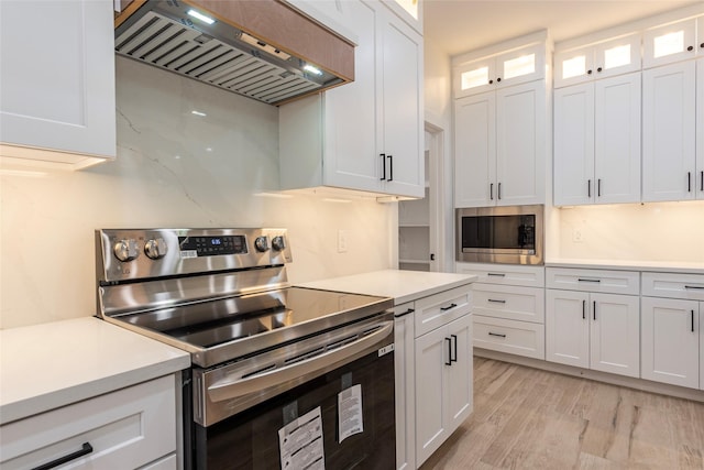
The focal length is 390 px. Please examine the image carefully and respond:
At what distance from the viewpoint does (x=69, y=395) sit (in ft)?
2.31

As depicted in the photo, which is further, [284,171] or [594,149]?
[594,149]

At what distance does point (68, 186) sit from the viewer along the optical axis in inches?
47.8

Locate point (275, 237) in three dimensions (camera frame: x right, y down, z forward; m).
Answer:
(-0.34, 0.01, 1.76)

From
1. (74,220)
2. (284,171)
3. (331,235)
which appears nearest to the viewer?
(74,220)

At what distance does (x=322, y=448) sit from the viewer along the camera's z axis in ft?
3.94

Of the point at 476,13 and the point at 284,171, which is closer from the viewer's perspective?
the point at 284,171

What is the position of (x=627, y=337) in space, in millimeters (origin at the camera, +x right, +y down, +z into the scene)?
(1979, 735, 2822)

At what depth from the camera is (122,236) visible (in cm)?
127

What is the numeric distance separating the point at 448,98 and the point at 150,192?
2977mm

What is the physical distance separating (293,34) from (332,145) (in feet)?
1.60

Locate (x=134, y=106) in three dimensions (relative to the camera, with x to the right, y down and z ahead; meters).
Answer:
(-0.76, -0.45, 1.37)

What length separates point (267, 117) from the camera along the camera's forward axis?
183 cm

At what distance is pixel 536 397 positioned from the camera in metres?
2.70

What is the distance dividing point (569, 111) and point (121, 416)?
3.61 metres

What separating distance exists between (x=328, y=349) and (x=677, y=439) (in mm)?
2226

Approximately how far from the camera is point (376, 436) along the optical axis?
4.75 ft

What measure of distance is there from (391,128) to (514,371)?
2318 mm

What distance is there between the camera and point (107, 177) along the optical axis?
1.30 metres

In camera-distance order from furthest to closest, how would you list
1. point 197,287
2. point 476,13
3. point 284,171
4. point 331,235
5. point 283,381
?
point 476,13
point 331,235
point 284,171
point 197,287
point 283,381

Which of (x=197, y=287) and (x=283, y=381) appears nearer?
(x=283, y=381)

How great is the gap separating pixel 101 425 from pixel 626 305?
320cm

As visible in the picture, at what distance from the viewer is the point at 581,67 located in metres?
3.22
